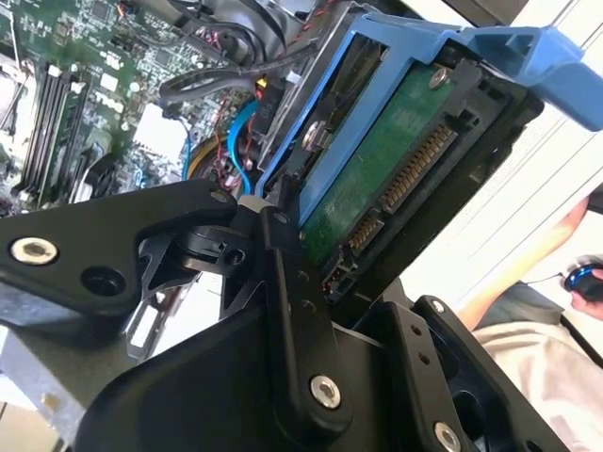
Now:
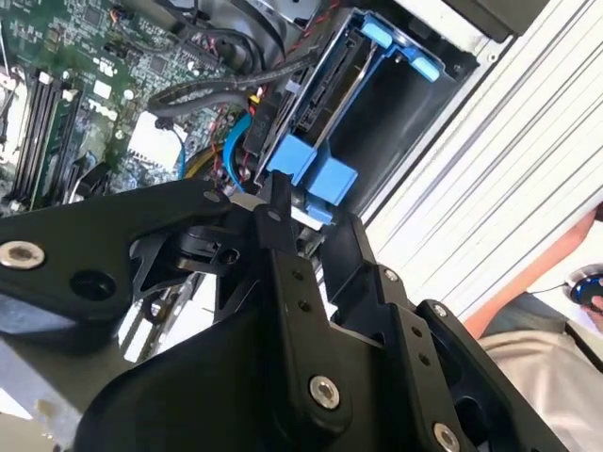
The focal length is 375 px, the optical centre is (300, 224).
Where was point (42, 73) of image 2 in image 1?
[52, 67]
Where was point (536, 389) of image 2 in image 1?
[531, 380]
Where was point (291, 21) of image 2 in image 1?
[292, 14]
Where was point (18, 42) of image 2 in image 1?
[28, 37]
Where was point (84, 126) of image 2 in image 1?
[91, 118]
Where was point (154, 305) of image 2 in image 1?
[158, 294]
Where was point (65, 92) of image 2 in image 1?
[73, 85]
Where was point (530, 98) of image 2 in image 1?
hidden
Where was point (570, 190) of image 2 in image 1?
[562, 180]
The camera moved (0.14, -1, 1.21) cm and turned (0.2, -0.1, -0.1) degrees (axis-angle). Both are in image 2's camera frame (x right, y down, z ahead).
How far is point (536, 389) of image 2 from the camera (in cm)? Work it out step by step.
Match in image 1: (531, 380)
Lens distortion: small
Without the rotation = (531, 380) rotated by (-0.2, 0.1, 0.1) degrees = (532, 382)
Shift in y = 382 - 389 = -7 px, too small to triangulate
Depth by eye ≈ 69.6 cm
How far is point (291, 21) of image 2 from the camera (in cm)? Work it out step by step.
Match in image 1: (292, 14)
Lens distortion: small
Without the rotation = (292, 14) rotated by (-0.2, 0.1, 0.1) degrees = (293, 16)
Shift in y = 16 - 21 = -5 px, too small to triangulate
Depth by eye ≈ 23.6 cm
